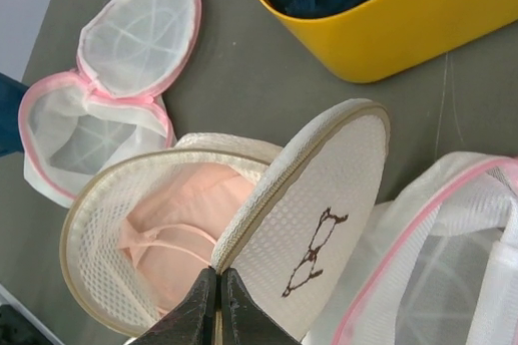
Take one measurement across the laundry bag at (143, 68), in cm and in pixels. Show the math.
Actual span: about 25.9 cm
Endpoints: (37, 189), (201, 3)
Span in pixels = sqrt((201 - 37)^2 + (189 - 3)^2) = 248 px
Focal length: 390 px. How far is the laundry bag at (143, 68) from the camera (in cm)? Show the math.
Distance from the camera = focal length * actual span / span in pixels = 390 * 25.9 / 248 = 40.7 cm
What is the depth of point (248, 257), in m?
0.15
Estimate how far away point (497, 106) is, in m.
0.27
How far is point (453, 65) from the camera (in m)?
0.29
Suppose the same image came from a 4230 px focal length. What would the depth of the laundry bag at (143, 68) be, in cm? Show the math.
Distance from the camera = focal length * actual span / span in pixels = 4230 * 25.9 / 248 = 441.8 cm
